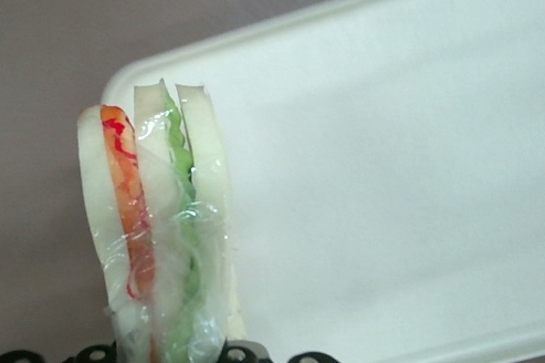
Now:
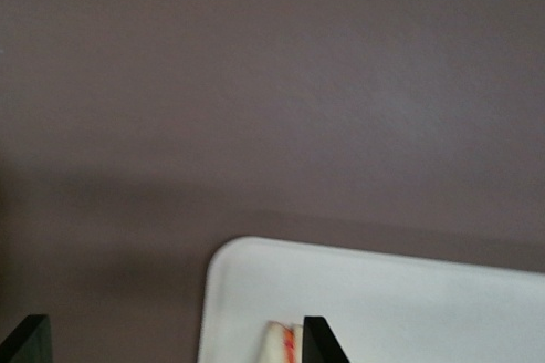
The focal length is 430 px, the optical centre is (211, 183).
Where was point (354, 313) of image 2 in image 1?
[286, 108]
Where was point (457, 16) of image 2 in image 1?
out of view
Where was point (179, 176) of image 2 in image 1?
[27, 41]
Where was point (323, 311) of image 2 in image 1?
[251, 121]
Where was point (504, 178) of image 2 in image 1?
out of view
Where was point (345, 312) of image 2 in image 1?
[276, 111]
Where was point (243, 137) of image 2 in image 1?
out of view
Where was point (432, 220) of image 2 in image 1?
out of view
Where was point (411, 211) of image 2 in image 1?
out of view
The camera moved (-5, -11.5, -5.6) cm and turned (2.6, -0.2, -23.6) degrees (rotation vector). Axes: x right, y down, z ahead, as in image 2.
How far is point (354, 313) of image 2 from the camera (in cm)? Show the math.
Same point in image 1: (286, 108)
Lens distortion: small
With the camera's turn undone = (286, 108) rotated by (-2.6, 0.2, 23.6) degrees = (307, 164)
Disparity in y = 164 - 313 = -149 px
Pixels from centre = 164 - 183 = -19 px
Depth = (focal length × move down - pixels from centre × move ahead) / disparity = (430 × (-11.5) - (-19) × (-5.6)) / (-149) = (-4945 - 106.4) / (-149) = -5051.4 / (-149) = 33.9 cm
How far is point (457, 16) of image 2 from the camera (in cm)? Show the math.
Same point in image 1: out of view, so can't triangulate
Depth by eye ≈ 31.1 cm
